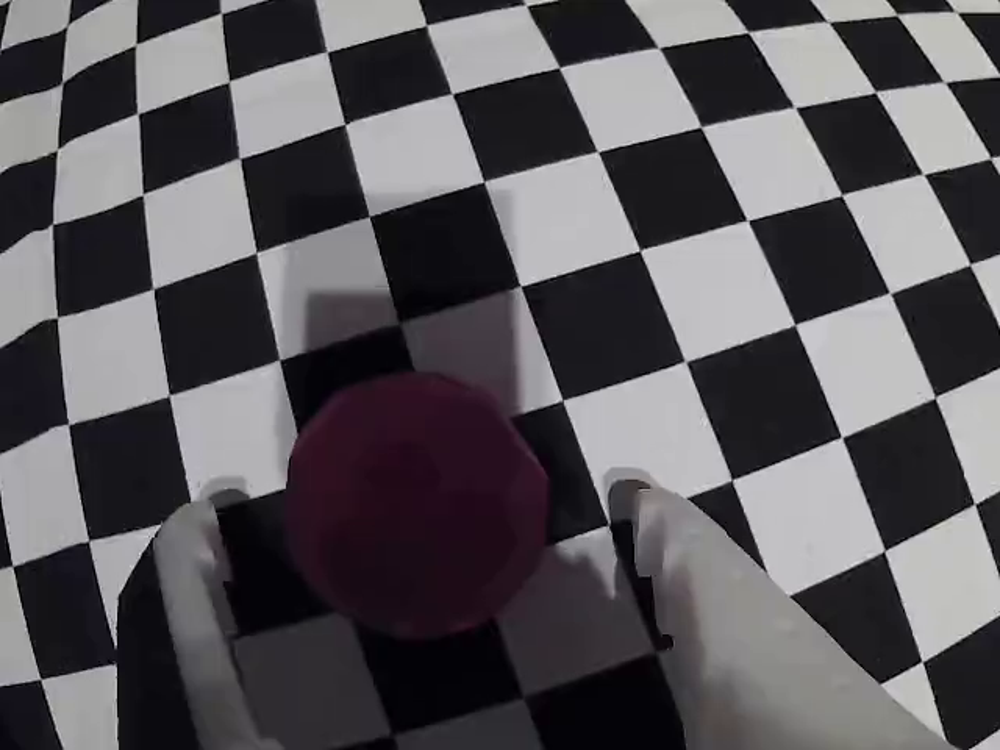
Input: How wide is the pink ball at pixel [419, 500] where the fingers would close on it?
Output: Around 0.032 m
